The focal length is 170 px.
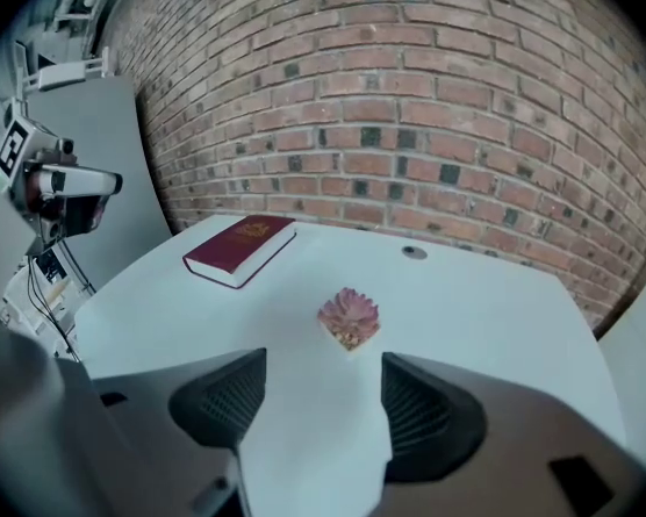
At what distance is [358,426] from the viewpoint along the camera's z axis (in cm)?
13.1

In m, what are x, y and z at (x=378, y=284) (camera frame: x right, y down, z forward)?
(0.097, 0.045, 0.297)

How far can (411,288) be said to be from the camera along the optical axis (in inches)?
11.17

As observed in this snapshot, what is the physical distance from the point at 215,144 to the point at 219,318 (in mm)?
567

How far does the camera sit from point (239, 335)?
0.724 feet

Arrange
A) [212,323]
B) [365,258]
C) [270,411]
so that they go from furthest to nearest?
[365,258] → [212,323] → [270,411]

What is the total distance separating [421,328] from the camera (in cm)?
22.1

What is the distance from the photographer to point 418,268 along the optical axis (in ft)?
1.067

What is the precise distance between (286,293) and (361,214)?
0.940 feet

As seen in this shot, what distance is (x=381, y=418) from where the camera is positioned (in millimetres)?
136

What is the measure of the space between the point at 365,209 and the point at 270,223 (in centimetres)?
23.9

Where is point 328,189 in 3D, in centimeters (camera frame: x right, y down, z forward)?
(1.4, -17.9, 44.2)

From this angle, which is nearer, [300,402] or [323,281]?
[300,402]

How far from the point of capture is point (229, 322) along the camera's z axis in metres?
0.238

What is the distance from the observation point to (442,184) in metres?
0.330

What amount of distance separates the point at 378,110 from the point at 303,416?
1.696ft

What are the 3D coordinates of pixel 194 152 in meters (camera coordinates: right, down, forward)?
(-0.485, -0.407, 0.526)

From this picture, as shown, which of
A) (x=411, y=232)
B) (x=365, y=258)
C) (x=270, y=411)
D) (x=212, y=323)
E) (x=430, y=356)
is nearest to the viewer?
(x=270, y=411)

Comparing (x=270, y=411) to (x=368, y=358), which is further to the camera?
(x=368, y=358)

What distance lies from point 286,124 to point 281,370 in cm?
51.3

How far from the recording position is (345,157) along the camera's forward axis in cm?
38.1

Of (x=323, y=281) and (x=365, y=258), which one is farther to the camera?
(x=365, y=258)

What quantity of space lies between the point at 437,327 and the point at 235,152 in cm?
66.8
